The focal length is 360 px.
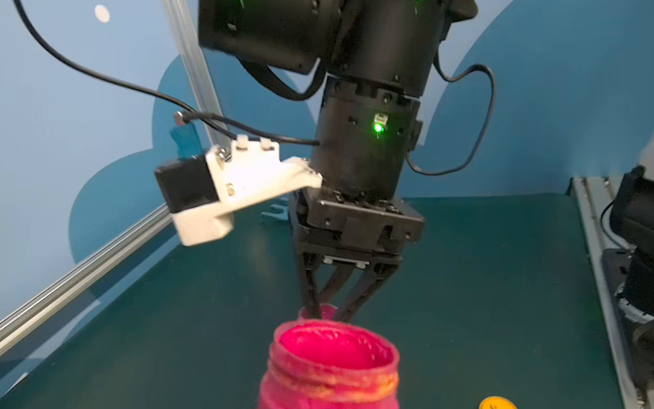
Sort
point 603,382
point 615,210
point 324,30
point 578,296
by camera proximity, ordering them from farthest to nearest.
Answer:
point 578,296
point 615,210
point 603,382
point 324,30

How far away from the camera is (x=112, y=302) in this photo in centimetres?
57.1

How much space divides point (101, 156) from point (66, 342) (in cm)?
28.4

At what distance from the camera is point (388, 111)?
189mm

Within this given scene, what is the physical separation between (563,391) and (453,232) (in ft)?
0.90

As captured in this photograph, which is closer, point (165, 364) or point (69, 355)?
point (165, 364)

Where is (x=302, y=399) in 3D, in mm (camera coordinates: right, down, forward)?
(-5, 36, 66)

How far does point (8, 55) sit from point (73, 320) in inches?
14.34

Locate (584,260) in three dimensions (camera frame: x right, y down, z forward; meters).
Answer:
(0.330, 0.070, 0.467)

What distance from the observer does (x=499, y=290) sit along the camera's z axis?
0.45 meters

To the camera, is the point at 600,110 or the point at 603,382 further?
the point at 600,110

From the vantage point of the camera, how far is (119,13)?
63.2 centimetres

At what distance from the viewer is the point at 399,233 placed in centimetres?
18.5

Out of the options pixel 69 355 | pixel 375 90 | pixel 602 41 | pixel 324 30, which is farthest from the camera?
pixel 602 41

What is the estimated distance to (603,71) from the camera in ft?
1.81

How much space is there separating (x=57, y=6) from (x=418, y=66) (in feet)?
1.99

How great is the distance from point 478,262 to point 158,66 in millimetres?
654

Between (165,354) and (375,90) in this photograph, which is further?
(165,354)

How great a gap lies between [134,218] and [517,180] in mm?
695

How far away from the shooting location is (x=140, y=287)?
23.31 inches

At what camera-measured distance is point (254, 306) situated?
49.8 cm

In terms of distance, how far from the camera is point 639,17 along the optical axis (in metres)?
0.52

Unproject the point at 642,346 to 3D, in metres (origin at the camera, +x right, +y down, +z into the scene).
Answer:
(0.299, 0.127, 0.337)
